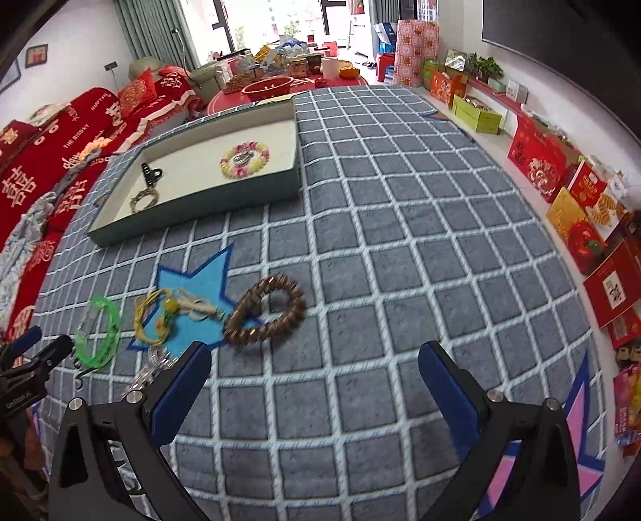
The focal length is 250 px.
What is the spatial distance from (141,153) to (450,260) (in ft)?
1.62

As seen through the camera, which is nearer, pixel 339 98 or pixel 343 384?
pixel 343 384

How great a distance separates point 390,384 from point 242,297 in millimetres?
121

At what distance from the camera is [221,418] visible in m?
0.13

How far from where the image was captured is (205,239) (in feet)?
0.71

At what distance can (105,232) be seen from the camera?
0.725ft

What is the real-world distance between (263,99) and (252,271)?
0.73 meters

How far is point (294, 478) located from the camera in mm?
110

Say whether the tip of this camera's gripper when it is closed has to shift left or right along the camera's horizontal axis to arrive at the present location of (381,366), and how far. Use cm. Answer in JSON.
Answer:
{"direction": "right", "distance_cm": 4.1}

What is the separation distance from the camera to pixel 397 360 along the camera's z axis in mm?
142

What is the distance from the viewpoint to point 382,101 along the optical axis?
1.143 feet

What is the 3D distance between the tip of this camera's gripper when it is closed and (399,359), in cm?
5.7

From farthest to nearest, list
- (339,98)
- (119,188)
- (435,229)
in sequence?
(339,98) > (119,188) > (435,229)

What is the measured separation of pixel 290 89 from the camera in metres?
0.77

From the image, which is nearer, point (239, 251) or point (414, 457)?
point (414, 457)

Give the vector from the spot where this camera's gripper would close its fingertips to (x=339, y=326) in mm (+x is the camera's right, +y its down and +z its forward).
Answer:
(16, -2, 30)

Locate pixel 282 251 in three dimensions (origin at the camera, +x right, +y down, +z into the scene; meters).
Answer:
(-0.025, -0.018, 0.196)

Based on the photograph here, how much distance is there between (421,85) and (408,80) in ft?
0.54

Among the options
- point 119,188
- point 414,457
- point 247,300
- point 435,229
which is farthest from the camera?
point 119,188

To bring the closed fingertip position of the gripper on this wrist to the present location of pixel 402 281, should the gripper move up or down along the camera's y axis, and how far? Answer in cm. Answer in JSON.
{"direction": "up", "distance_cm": 3.1}

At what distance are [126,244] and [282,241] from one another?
20.8 cm

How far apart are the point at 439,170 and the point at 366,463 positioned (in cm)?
27.8

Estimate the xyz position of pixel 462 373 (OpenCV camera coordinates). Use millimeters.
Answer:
(55, 37, 74)

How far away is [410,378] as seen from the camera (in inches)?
5.31

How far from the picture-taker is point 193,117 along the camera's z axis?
180.5 cm

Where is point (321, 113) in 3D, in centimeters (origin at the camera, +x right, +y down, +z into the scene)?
(1.3, -25.8, 33.6)
